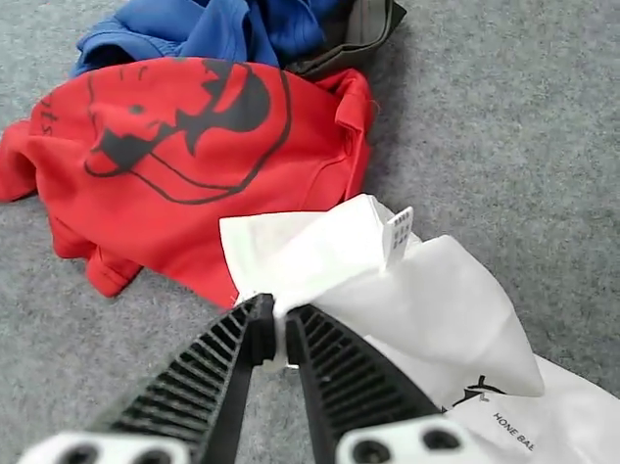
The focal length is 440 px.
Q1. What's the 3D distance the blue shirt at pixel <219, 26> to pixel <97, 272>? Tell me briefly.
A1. ~180 millimetres

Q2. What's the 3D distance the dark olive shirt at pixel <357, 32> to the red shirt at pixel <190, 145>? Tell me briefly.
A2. ~142 millimetres

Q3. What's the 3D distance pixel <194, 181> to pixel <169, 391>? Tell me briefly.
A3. ~182 millimetres

